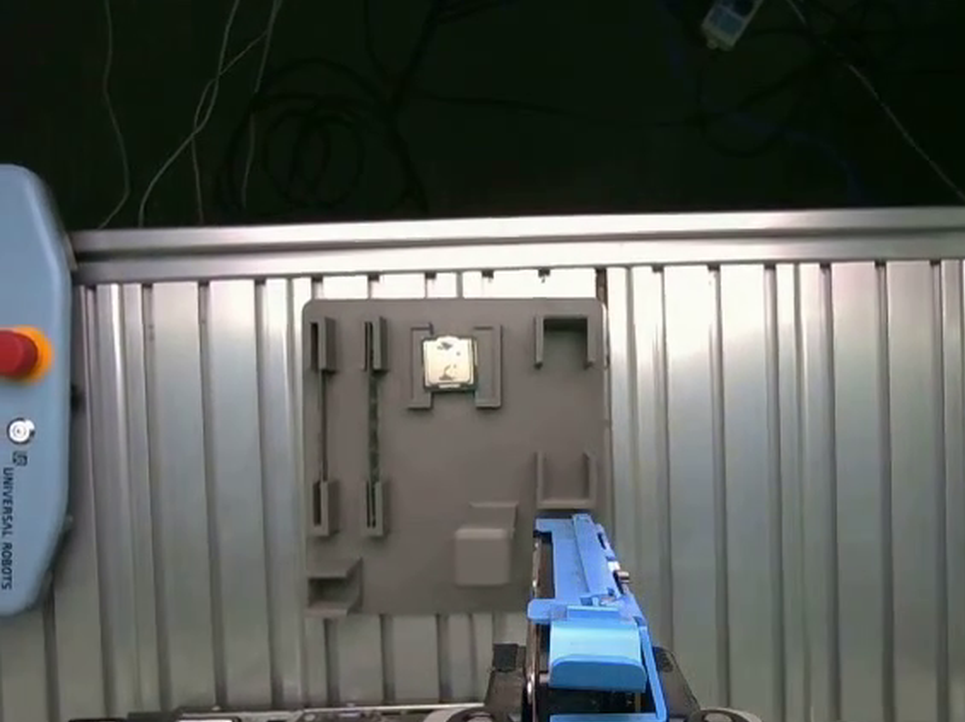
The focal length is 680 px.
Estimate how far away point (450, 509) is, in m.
0.47
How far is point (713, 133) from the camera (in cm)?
131.3
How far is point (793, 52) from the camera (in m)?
1.31
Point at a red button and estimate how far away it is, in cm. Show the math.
Position in the image: (17, 347)
Opposite edges: (19, 333), (19, 378)
Apparent size = 378 − 333 = 45 px
Actual size ≈ 2.8 cm
Distance from the camera = focal length × actual size ÷ apparent size = 680 × 2.8 ÷ 45 = 42.3 cm
